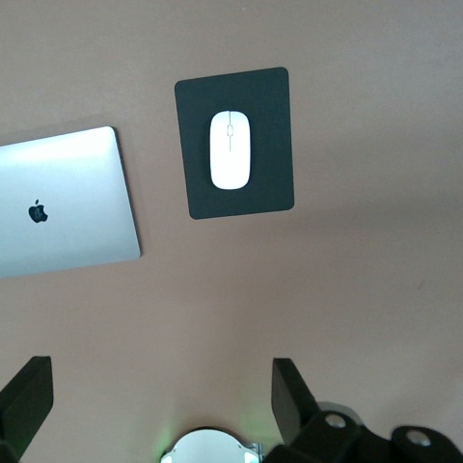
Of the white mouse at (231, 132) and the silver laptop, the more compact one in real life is the white mouse.
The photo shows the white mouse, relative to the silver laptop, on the right.
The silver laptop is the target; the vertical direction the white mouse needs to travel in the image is down.
